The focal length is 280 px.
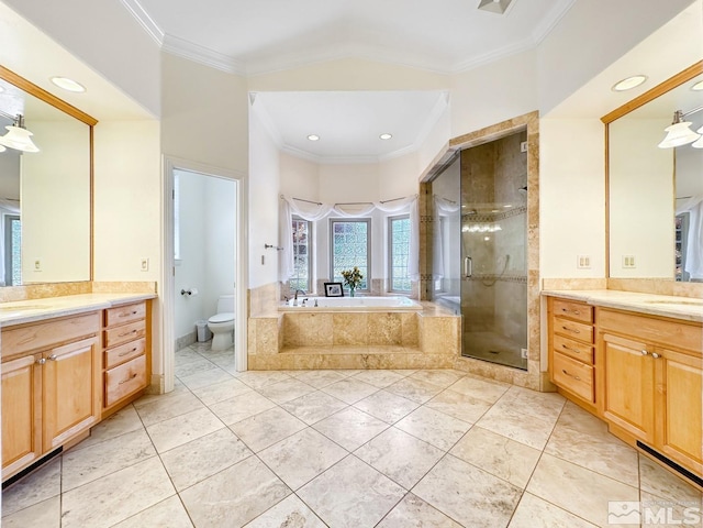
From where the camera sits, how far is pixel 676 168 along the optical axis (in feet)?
6.14

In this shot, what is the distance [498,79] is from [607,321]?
85.8 inches

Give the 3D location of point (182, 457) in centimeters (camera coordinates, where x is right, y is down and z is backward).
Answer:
(-95, 108, -155)

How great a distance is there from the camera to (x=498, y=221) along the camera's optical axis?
3.22m

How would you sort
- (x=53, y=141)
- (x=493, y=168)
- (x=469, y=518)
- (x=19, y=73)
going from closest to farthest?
(x=469, y=518)
(x=19, y=73)
(x=53, y=141)
(x=493, y=168)

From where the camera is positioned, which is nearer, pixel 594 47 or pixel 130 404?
pixel 594 47

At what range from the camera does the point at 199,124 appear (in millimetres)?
2488

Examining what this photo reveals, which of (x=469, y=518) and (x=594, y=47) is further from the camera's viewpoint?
(x=594, y=47)

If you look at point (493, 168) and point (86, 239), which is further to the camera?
point (493, 168)

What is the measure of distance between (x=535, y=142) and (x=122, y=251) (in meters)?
3.56

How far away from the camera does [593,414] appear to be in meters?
1.97

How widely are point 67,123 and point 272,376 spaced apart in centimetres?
262

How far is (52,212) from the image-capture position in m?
2.05

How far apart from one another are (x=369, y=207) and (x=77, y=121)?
329cm

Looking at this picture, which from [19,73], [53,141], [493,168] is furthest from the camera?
[493,168]

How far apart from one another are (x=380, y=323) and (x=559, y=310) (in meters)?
1.63

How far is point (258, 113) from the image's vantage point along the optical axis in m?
3.09

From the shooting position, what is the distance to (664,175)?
76.6 inches

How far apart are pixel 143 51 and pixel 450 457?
137 inches

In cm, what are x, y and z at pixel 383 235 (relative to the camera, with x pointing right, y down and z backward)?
(53, -46, -450)

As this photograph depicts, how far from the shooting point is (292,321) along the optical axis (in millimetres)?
3074

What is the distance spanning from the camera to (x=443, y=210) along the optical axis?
3.70 metres

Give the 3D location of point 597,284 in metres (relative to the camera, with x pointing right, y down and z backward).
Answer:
(2.04, 0.17, -2.29)
